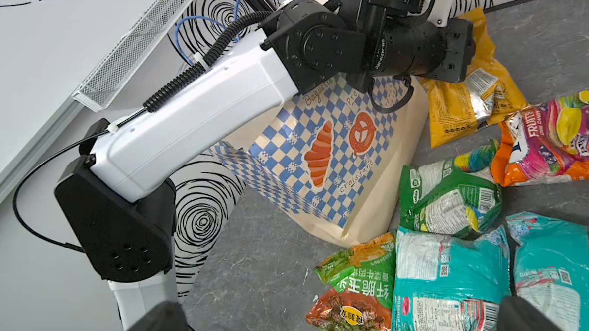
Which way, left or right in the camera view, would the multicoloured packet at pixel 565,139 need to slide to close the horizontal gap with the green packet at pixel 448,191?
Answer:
Left
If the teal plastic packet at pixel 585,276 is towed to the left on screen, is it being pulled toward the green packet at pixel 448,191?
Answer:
Yes
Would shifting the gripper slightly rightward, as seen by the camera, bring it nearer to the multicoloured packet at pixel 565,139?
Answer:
Yes
